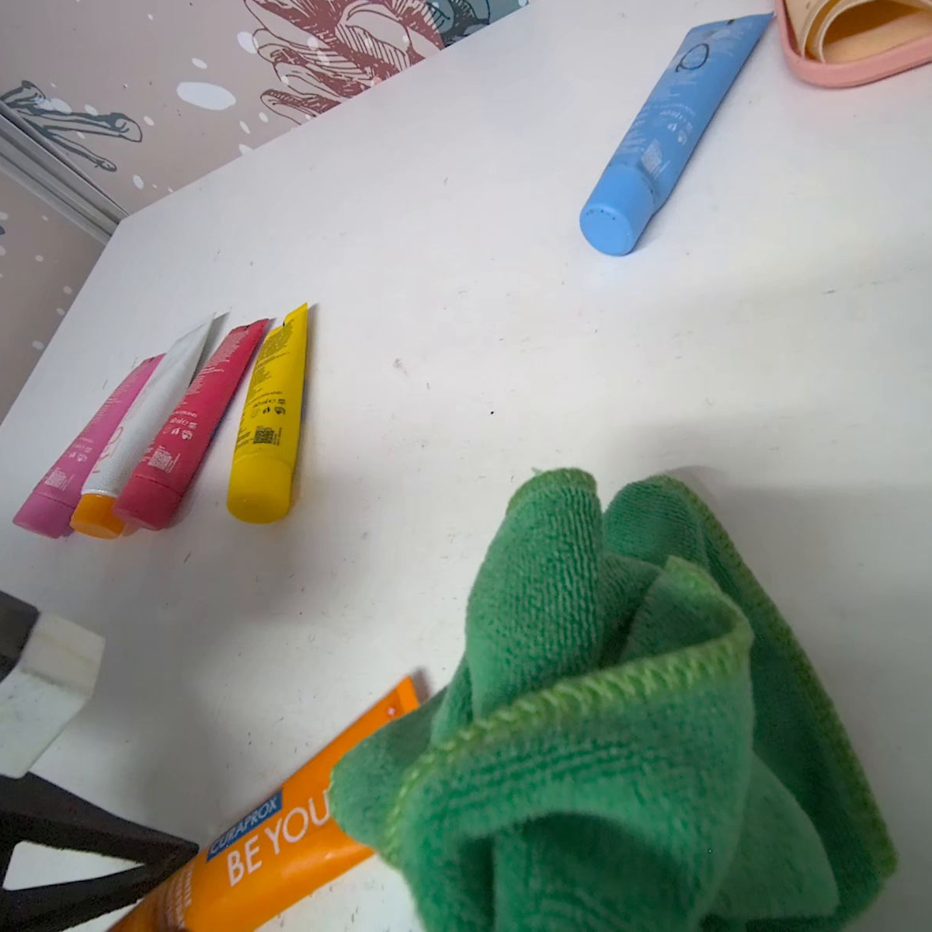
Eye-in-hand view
Q: Counting objects from the left edge of the photo, would the pink tube at <46, 512> be counted before the yellow tube at <259, 502>?
A: Yes.
Q: Rotate the picture so its left edge becomes the top. Is the yellow tube at <259, 502> now below or above the pink tube at <46, 512>?
A: Below.
Q: If the two objects were actually the same size, which would look bigger in the image, the pink tube at <46, 512> or the yellow tube at <259, 502>?
A: The yellow tube.
